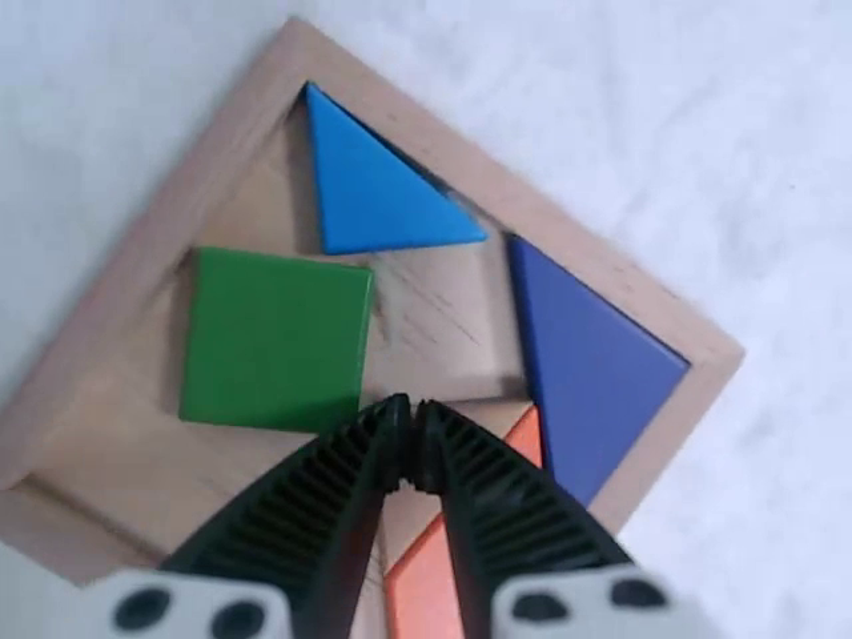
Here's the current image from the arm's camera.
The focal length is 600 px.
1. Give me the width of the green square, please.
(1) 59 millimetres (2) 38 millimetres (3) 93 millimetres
2
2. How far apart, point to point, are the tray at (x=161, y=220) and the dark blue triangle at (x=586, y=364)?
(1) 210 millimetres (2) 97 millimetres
2
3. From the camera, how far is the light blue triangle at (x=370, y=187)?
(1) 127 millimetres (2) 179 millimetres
1
